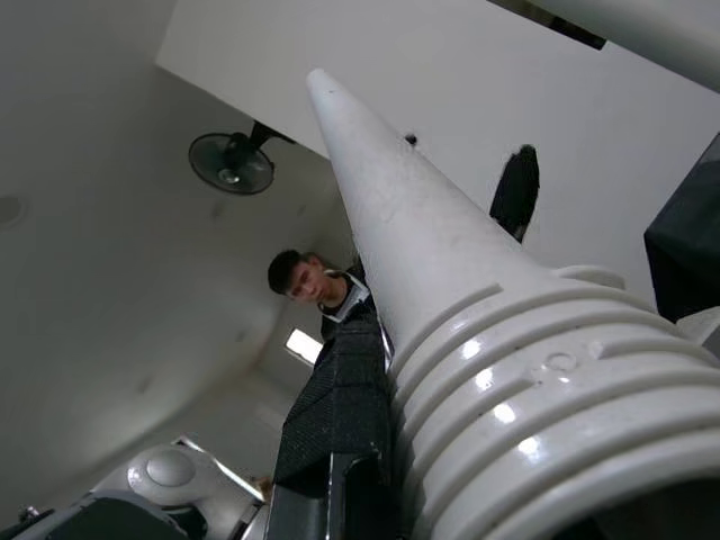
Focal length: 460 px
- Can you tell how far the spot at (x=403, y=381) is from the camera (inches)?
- I'd say 2.6in.
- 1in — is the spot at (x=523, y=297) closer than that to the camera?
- no
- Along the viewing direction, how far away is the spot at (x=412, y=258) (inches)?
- It's about 3.2in away.
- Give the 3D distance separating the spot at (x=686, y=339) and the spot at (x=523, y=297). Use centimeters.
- It comes to 3.3cm.
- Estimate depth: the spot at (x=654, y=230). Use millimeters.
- I'd estimate 580mm.
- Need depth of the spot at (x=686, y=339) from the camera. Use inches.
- 3.0in.
